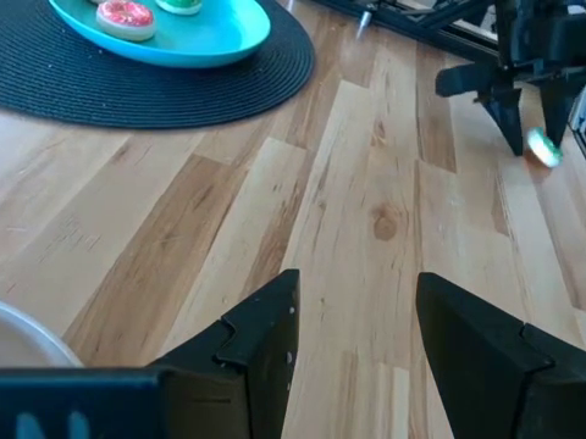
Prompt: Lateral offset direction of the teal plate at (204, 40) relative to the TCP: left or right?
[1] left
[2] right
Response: 1

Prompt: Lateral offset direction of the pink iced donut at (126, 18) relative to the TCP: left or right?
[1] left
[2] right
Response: 1

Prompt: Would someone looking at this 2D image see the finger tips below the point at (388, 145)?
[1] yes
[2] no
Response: 1

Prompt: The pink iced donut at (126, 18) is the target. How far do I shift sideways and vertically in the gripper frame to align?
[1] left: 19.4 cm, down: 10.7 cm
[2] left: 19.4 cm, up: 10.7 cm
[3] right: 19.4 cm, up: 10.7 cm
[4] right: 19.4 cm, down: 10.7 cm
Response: 2

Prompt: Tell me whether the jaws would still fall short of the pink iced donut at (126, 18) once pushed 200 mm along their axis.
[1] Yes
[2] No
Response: 1

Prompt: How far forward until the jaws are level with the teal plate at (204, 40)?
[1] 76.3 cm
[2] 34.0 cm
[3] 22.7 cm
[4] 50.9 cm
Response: 2

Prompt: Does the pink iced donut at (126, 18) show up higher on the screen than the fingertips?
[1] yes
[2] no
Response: 1

